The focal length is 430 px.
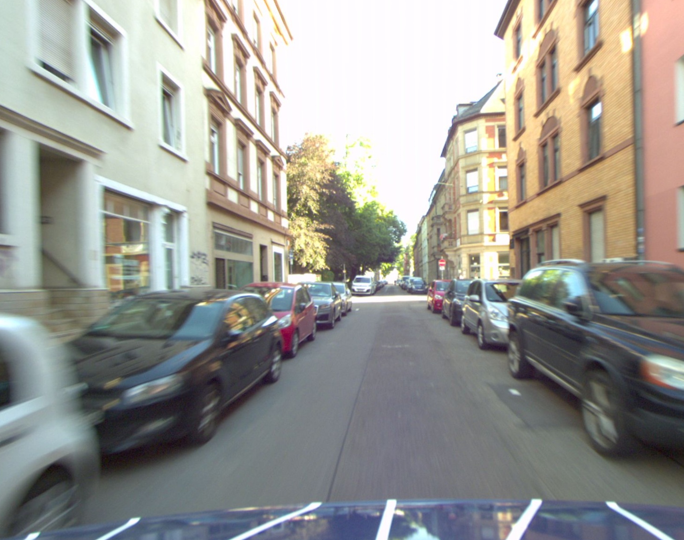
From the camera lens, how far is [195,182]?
13458 millimetres

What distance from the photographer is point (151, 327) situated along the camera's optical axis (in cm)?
503

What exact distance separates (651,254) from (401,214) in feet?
225

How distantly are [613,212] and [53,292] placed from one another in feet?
43.9

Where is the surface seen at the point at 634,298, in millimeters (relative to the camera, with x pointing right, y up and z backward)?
(3022, -289, -4045)

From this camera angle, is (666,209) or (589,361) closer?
(589,361)

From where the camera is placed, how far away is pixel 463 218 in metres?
36.5

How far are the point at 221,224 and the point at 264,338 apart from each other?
980 cm

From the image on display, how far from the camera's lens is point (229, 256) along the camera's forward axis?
51.3 ft

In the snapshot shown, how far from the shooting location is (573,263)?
13.9 meters

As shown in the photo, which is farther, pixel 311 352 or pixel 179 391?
pixel 311 352

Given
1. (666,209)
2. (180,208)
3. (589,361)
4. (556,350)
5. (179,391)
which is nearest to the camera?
(589,361)

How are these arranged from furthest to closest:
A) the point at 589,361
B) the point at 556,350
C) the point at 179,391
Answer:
the point at 556,350
the point at 179,391
the point at 589,361

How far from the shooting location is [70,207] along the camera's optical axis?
8741 mm

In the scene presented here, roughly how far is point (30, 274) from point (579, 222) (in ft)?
46.6

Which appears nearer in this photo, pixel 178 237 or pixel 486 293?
pixel 486 293

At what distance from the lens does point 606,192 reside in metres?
11.6

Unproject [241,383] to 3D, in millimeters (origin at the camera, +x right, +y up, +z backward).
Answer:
(-1142, -1356, -5205)

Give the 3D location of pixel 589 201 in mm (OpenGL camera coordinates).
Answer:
(7864, 2166, -12703)

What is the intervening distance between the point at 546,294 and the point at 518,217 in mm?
16176

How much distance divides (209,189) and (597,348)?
12815 mm

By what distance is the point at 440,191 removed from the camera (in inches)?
2026

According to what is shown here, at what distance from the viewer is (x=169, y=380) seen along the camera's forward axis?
4055 millimetres
